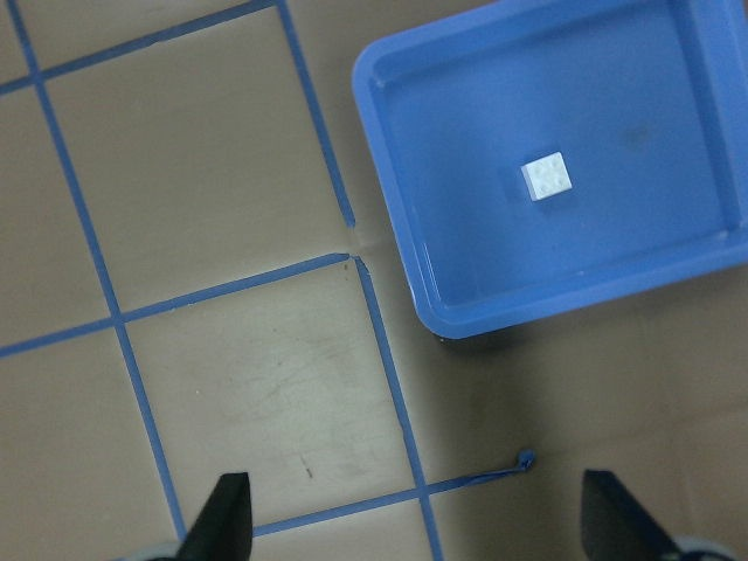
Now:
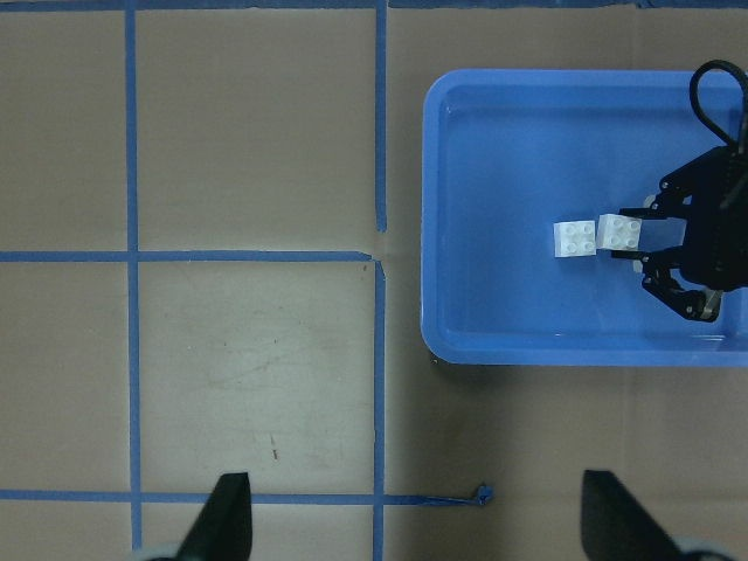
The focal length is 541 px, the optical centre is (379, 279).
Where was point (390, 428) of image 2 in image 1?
[415, 418]
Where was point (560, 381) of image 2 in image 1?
[572, 325]
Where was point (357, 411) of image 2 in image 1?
[377, 411]
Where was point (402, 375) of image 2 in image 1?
[412, 363]
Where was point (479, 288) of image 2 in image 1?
[464, 254]
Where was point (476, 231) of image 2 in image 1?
[445, 199]
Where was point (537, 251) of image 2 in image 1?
[512, 201]
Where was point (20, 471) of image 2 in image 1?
[74, 553]
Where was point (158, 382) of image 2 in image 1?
[178, 434]
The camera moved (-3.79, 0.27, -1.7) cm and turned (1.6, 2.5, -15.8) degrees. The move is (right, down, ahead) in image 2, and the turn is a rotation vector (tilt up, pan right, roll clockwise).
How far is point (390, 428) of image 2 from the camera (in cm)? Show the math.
In image 1: (415, 418)
Lens distortion: small
Without the rotation = (415, 418) rotated by (-1.6, -2.5, 15.8) degrees = (350, 435)
Parallax in x = 350 - 390 = -40 px
Pixels from centre = 350 - 379 = -29 px
Depth = (focal length * move right - pixels from centre * move ahead) / parallax = (541 * (-3.79) - (-29) * (-1.7)) / (-40) = (-2050.39 - 49.3) / (-40) = -2099.69 / (-40) = 52.5 cm
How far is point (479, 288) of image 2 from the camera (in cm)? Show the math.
In image 1: (464, 254)
Lens distortion: small
Without the rotation = (464, 254) rotated by (-1.6, -2.5, 15.8) degrees = (442, 290)
Parallax in x = 442 - 479 = -37 px
Pixels from centre = 442 - 379 = 63 px
Depth = (focal length * move right - pixels from centre * move ahead) / parallax = (541 * (-3.79) - 63 * (-1.7)) / (-37) = (-2050.39 - (-107.1)) / (-37) = -1943.29 / (-37) = 52.5 cm
